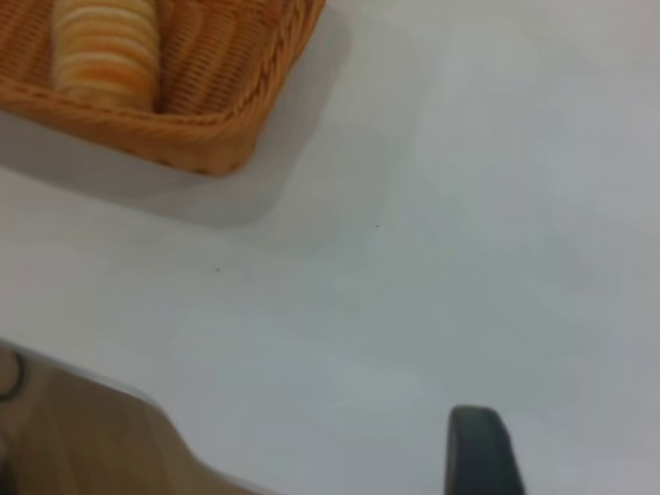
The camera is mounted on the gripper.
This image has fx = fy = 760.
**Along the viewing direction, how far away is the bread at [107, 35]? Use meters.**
Around 0.463 meters.

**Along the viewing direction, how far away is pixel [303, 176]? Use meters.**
Around 0.495 meters.

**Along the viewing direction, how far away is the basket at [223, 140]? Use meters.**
Around 0.413 meters.

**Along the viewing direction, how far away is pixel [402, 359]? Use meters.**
Around 0.438 meters.

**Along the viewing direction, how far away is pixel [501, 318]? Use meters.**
Around 0.452 meters.

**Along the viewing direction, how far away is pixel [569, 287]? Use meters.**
Around 0.463 meters.

